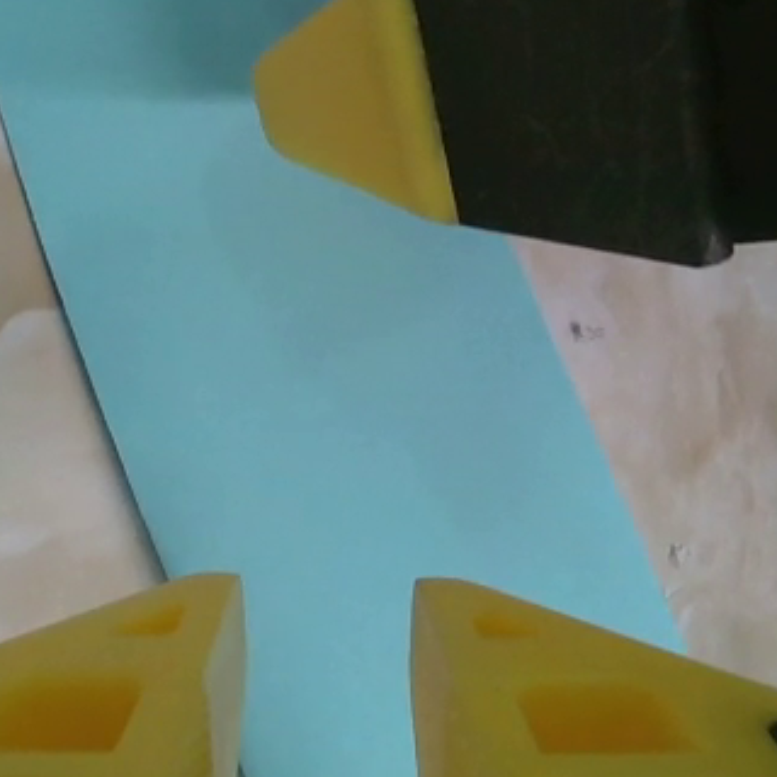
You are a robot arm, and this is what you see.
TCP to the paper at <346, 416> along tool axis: 9 centimeters
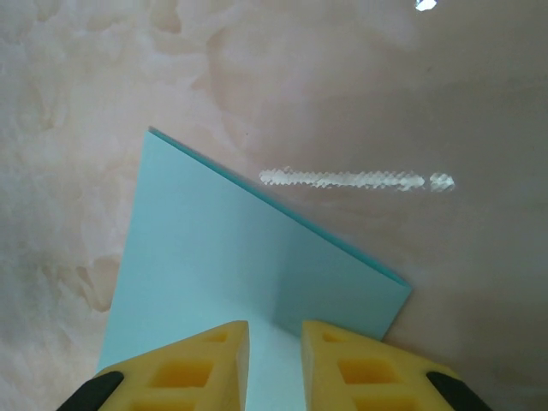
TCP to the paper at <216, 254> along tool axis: 2 centimeters
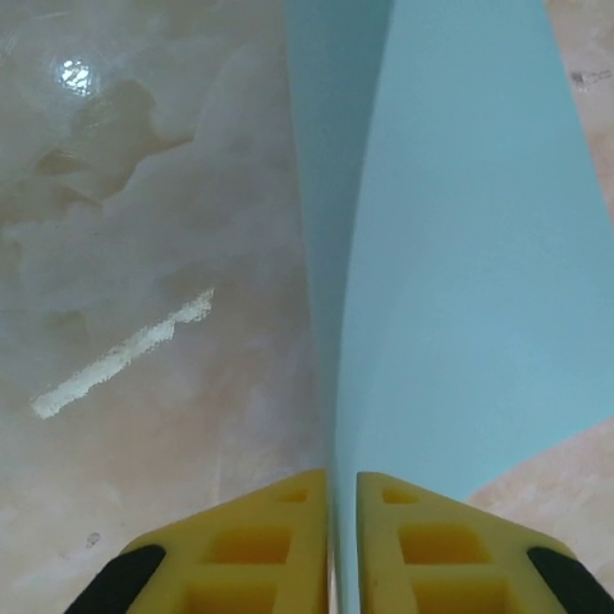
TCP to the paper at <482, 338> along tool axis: 9 centimeters
